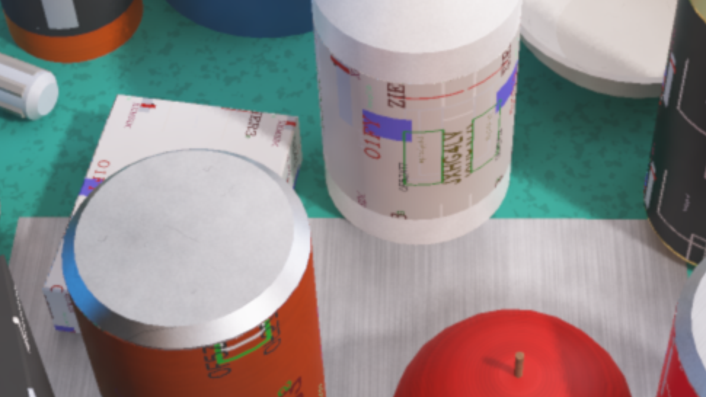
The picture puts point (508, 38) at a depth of 19.6 inches.
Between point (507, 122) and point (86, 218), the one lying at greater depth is point (507, 122).
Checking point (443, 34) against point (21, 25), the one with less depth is point (443, 34).
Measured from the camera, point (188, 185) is 16.7 inches away.
